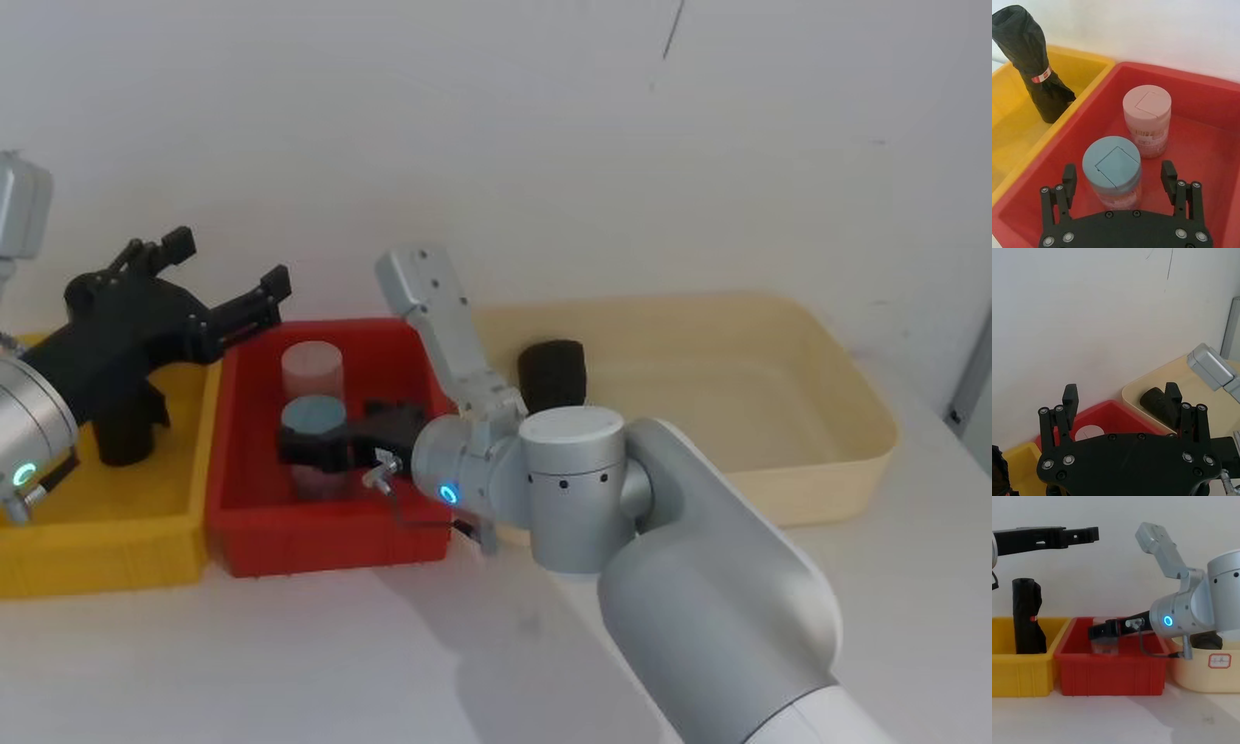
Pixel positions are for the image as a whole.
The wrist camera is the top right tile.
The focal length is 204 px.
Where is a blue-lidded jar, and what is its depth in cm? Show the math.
Location: (1111, 165)
Endpoints: (1084, 173), (1140, 173)
Apparent size = 1140 - 1084 = 56 px
Actual size ≈ 4.6 cm
Distance from the camera = focal length * actual size / apparent size = 204 * 4.6 / 56 = 16.8 cm
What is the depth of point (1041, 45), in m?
0.230
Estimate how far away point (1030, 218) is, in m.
0.197
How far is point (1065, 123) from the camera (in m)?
0.224
